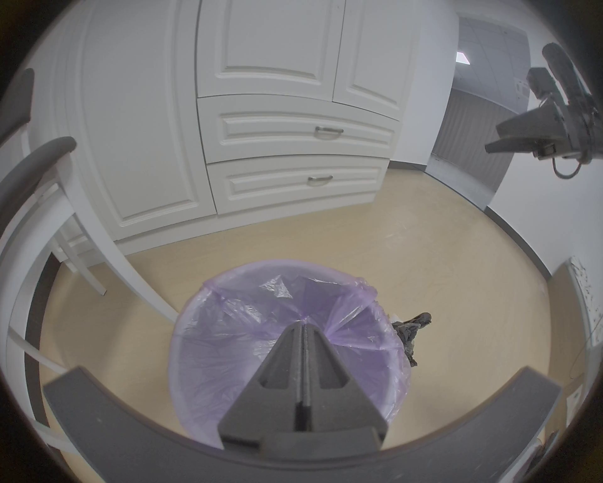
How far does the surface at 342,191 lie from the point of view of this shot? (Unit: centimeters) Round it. Looks like 71cm.
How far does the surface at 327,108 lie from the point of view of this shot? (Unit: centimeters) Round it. Looks like 43cm.
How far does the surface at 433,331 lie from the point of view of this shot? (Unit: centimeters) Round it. Looks like 36cm.
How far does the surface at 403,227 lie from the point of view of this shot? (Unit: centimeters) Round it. Looks like 73cm.
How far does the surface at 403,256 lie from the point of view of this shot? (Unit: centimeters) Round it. Looks like 58cm.
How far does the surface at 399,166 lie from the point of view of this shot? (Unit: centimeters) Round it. Looks like 156cm.
